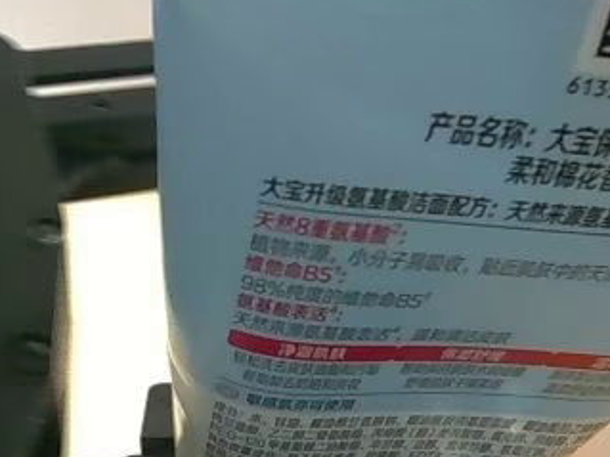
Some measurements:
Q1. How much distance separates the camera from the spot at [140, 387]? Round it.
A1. 44cm.

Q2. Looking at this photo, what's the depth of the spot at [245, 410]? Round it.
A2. 9cm.

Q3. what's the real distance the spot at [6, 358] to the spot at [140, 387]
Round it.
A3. 39cm.

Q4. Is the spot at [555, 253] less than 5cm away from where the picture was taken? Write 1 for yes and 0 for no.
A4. 0

